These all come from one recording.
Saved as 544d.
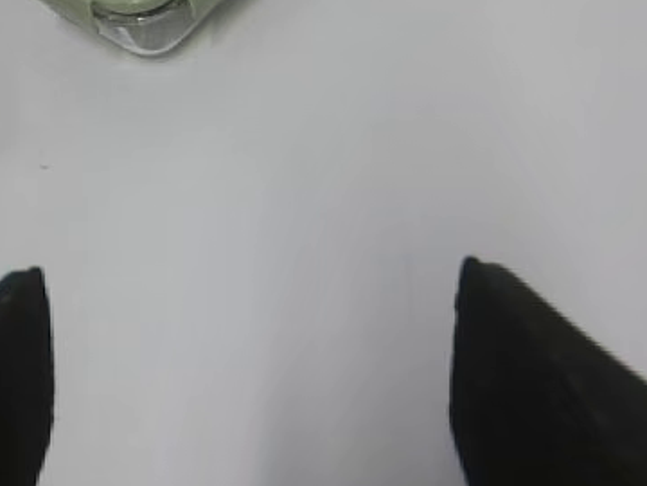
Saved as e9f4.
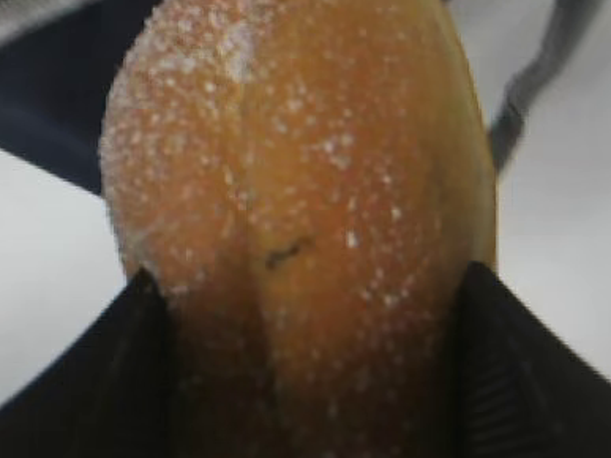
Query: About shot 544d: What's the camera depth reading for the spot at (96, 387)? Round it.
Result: I'd say 35 cm.
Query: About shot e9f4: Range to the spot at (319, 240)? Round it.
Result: Around 10 cm.
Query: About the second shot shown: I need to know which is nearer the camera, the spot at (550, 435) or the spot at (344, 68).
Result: It's the spot at (550, 435).
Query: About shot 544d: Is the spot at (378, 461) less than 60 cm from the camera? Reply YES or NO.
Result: YES
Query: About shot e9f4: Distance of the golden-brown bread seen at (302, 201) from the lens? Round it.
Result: Around 10 cm.
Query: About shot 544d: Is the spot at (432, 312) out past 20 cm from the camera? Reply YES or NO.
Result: YES
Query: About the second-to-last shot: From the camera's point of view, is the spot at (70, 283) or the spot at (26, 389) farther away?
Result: It would be the spot at (70, 283).
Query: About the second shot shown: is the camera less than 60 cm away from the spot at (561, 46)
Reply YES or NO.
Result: YES
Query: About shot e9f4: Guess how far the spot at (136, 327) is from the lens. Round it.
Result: Around 10 cm.
